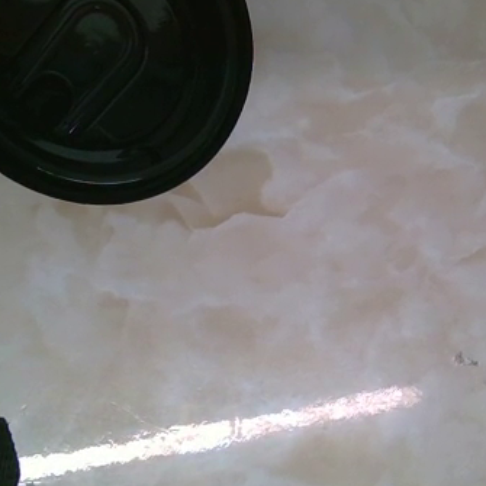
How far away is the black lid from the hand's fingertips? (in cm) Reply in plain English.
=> About 13.7 centimetres straight-line.
